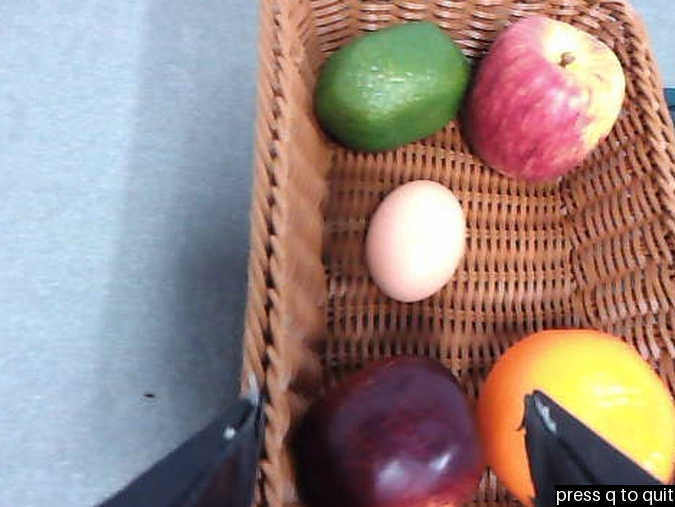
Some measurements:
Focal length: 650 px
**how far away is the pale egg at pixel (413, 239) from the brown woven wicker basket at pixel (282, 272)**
64 millimeters

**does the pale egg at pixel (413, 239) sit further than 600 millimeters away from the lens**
No

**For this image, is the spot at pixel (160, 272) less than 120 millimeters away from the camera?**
No

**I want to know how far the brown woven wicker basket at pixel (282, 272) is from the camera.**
247 millimeters

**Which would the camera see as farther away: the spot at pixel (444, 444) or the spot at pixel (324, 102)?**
The spot at pixel (324, 102)

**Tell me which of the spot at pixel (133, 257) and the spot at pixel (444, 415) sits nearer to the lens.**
The spot at pixel (444, 415)

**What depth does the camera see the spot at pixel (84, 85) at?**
342 millimeters

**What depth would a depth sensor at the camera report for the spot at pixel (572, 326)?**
317 millimeters

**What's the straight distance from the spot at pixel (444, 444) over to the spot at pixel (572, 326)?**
126 millimeters

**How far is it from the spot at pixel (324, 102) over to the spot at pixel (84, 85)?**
127 millimeters

